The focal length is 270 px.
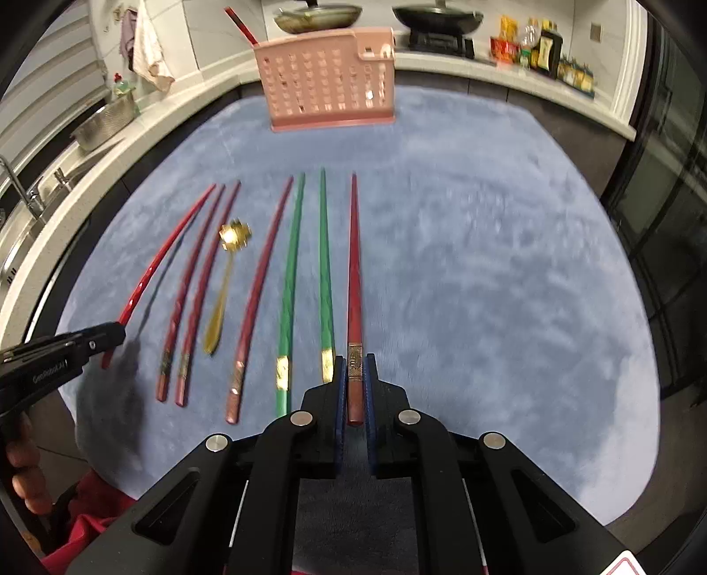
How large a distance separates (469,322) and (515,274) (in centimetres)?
6.1

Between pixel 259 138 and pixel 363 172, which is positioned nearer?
pixel 363 172

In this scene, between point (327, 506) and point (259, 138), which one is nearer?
point (327, 506)

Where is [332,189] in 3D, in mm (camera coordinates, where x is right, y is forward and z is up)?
(-22, 253, 105)

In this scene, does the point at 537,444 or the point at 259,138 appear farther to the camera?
the point at 259,138

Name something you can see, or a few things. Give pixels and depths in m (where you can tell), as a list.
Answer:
- dark glass door (663, 176)
- metal bowl (103, 121)
- pink perforated utensil basket (327, 84): 0.283 m
- dark red chopstick (354, 265): 0.199 m

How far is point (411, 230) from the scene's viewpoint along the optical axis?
0.218m

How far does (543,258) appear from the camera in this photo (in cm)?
19.4

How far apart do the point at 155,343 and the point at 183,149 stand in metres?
0.396

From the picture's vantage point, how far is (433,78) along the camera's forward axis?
55.4 centimetres

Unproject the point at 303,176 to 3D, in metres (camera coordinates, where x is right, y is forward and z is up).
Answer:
(-0.056, 0.270, 0.129)

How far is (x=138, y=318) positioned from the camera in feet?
0.632

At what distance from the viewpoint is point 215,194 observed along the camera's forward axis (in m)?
0.272

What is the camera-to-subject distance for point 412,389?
0.152 metres

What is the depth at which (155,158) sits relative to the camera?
411 millimetres

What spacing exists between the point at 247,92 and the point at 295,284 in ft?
2.681

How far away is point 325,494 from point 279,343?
97 mm

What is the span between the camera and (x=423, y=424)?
74 millimetres
